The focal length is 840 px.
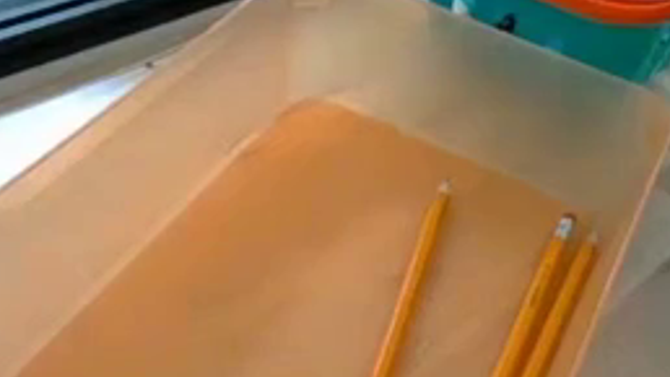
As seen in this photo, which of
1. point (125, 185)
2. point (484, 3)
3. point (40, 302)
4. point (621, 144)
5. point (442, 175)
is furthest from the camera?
point (484, 3)

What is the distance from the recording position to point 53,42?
439 mm

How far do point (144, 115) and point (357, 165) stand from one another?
0.358 ft

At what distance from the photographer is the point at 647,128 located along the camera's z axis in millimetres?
358

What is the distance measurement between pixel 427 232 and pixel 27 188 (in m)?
0.162

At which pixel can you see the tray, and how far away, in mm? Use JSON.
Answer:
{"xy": [76, 217], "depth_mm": 313}

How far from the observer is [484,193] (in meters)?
0.399

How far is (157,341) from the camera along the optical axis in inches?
12.57

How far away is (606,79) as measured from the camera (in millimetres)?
361

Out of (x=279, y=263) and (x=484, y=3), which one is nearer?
(x=279, y=263)

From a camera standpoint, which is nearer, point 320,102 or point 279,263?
point 279,263

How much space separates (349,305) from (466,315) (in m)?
0.049

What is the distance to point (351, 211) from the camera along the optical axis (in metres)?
0.381

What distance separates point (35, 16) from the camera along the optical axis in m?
0.438

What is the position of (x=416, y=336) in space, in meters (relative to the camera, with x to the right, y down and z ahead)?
(0.033, 0.059, 0.333)

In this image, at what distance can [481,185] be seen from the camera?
0.402 m

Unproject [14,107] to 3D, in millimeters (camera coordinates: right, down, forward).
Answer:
(-144, -35, 410)

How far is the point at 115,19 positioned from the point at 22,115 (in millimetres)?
80
